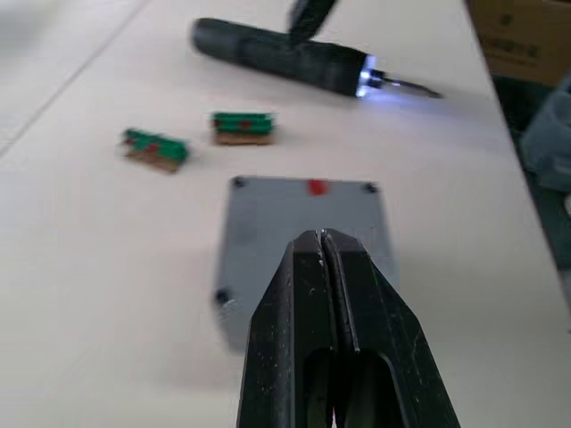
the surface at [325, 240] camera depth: 0.08 meters
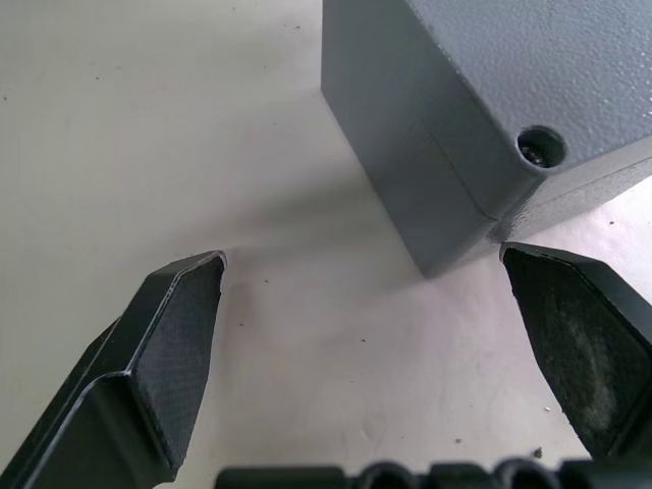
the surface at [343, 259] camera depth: 0.11 meters
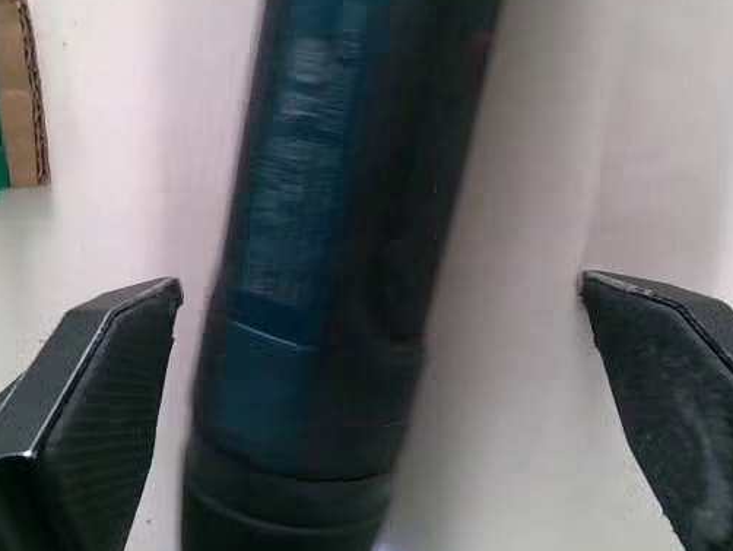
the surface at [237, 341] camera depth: 0.09 meters
